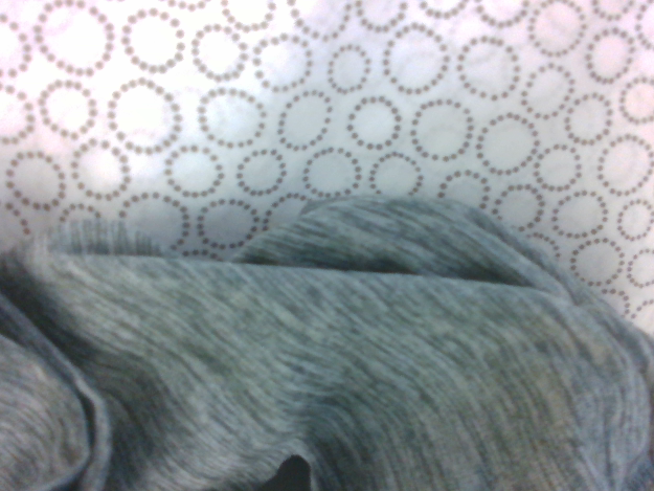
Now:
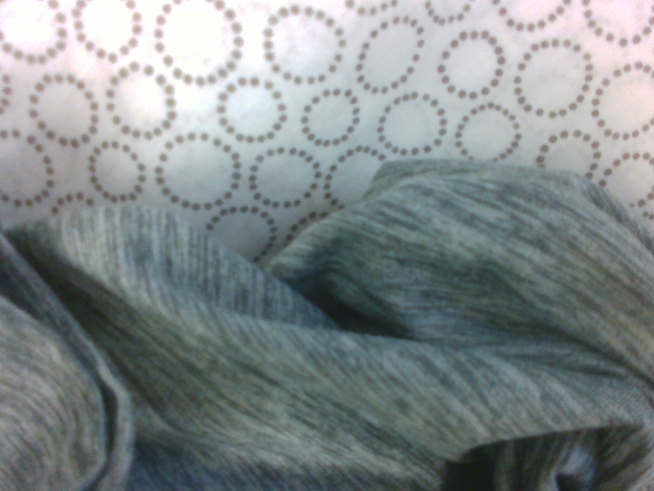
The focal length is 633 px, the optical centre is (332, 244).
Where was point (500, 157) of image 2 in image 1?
[408, 195]
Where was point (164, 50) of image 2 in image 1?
[117, 128]
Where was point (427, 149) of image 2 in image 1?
[347, 191]
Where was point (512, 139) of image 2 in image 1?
[415, 180]
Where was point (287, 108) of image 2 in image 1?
[223, 167]
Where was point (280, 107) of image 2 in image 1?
[218, 167]
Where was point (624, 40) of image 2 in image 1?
[494, 96]
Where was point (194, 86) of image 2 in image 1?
[143, 155]
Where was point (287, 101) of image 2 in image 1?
[222, 161]
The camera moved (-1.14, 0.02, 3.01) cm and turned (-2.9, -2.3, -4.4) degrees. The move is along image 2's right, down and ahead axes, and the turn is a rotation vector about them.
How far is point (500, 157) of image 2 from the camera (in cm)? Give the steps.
Same point in image 1: (408, 195)
Lens distortion: small
With the camera's turn undone = (408, 195) rotated by (2.9, 2.3, 4.4) degrees = (439, 169)
Parallax in x = 439 - 500 = -61 px
Pixels from centre = 439 - 332 = 107 px
Depth = (focal length * move right - pixels from centre * move ahead) / parallax = (633 * (-1.14) - 107 * 3.01) / (-61) = (-721.62 - 322.07) / (-61) = -1043.69 / (-61) = 17.1 cm
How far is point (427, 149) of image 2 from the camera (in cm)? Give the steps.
Same point in image 1: (347, 191)
Lens distortion: small
With the camera's turn undone = (347, 191) rotated by (2.9, 2.3, 4.4) degrees = (378, 161)
Parallax in x = 378 - 427 = -49 px
Pixels from centre = 378 - 332 = 46 px
Depth = (focal length * move right - pixels from centre * move ahead) / parallax = (633 * (-1.14) - 46 * 3.01) / (-49) = (-721.62 - 138.46) / (-49) = -860.08 / (-49) = 17.6 cm
